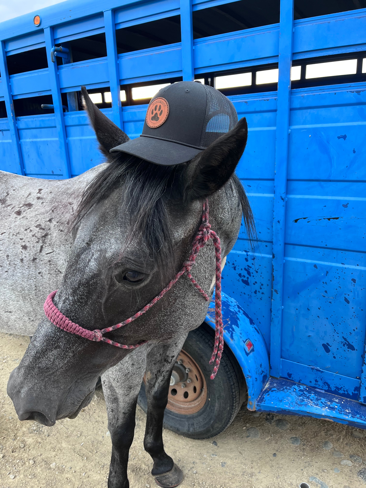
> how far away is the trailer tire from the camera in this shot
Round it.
237 centimetres.
